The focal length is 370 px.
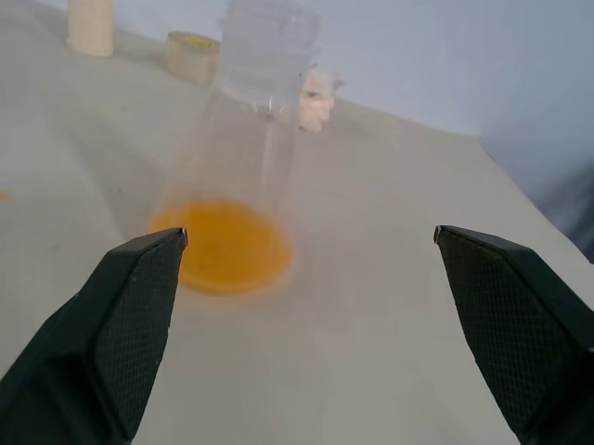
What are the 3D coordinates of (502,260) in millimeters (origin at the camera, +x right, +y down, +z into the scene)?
(42, 8, 73)

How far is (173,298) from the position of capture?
92mm

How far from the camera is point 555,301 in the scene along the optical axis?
0.206 ft

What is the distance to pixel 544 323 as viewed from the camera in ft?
0.205

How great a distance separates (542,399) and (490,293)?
0.021 metres

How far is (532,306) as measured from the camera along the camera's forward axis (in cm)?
6.5

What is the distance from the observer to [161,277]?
3.29 inches

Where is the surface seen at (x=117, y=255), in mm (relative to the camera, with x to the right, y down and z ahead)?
(-36, 7, 74)

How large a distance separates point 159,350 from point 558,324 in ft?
0.253

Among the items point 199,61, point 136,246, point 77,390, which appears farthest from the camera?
point 199,61

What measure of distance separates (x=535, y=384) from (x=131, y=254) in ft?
0.261

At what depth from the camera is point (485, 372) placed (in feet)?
0.254

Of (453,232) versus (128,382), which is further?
(453,232)

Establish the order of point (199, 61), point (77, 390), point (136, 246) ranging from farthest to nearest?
point (199, 61), point (136, 246), point (77, 390)

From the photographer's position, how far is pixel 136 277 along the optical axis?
2.75 inches

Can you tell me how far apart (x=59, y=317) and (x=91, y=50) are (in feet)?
1.866

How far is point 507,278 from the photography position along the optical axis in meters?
0.071

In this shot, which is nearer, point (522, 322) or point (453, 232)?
point (522, 322)

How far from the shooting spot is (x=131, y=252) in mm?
75

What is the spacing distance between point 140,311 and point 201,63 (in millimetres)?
515

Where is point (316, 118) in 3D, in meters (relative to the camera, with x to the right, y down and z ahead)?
(0.031, -0.142, 0.497)

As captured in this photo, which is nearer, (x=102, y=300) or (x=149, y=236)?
(x=102, y=300)
